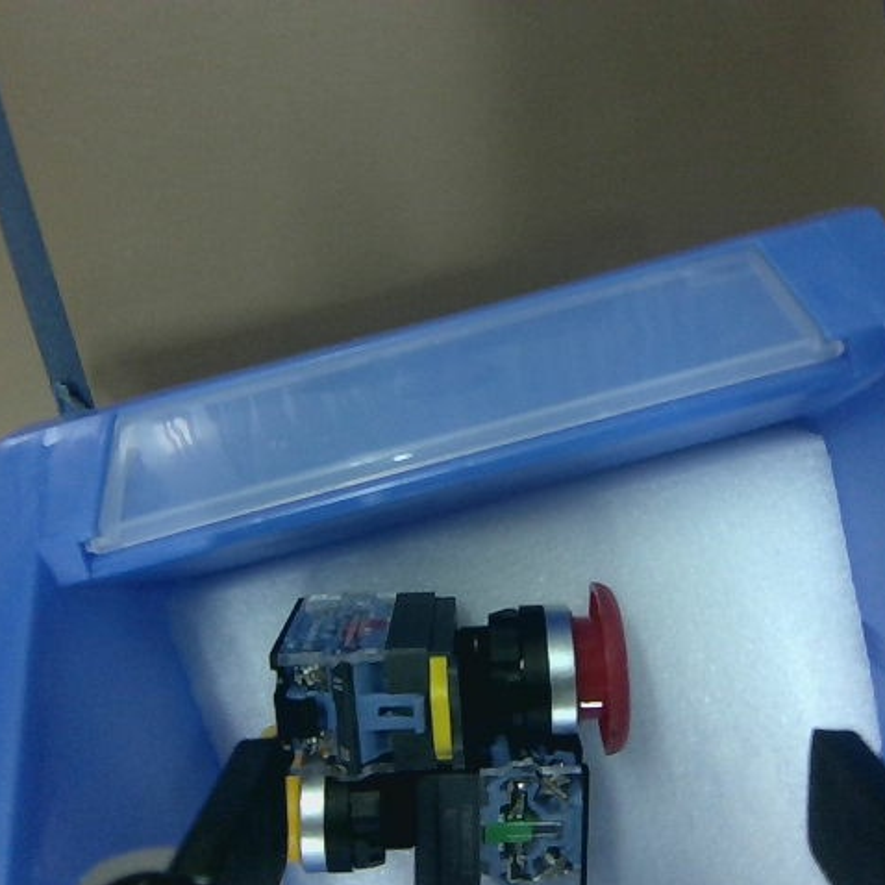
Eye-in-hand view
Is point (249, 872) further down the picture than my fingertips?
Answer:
Yes.
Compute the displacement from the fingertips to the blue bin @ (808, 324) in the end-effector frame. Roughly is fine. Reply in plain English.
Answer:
Estimate: 54 mm right, 81 mm up and 18 mm forward.
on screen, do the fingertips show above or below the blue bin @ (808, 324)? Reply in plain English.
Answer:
The fingertips appear below the blue bin @ (808, 324) in the picture.
